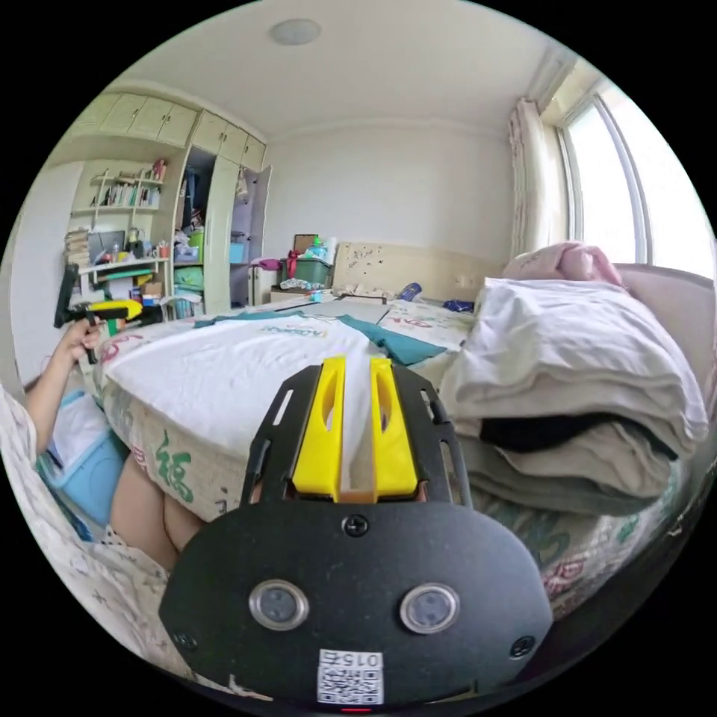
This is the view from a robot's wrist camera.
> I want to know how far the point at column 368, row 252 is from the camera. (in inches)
113.8 in
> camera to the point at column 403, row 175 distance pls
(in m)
2.372 m
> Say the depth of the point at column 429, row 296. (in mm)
2779 mm
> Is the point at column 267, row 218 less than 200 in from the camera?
yes
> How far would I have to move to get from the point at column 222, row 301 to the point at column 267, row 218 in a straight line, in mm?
1726 mm
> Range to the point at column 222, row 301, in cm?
316.8 cm
